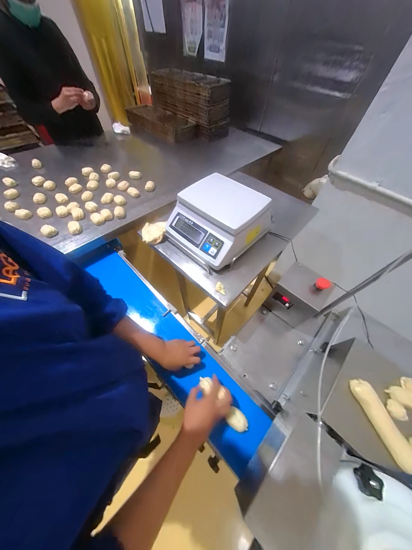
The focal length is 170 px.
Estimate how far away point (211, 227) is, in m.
0.489
